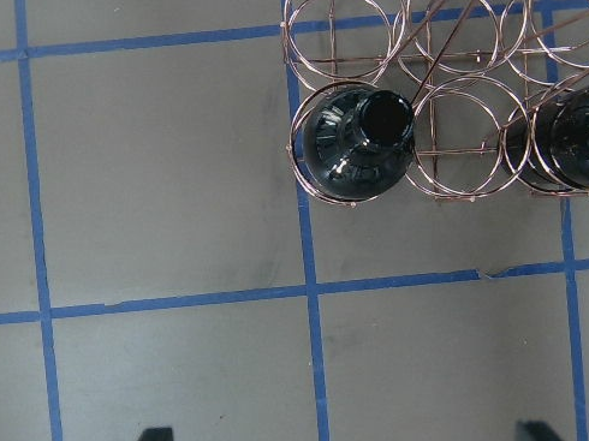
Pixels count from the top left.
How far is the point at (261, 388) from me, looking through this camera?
Roughly 0.508 m from the viewpoint.
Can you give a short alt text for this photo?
Glossy black objects in a copper-colored wire rack
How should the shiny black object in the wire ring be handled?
Grip it gently but firmly and lift it clear of the wire, since its glossy surface may be slippery or breakable.
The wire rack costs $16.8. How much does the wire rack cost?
The wire rack costs $16.8.
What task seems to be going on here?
It looks like dark, shiny objects are being put into or taken out of a wire rack, though the photo doesn't show which.
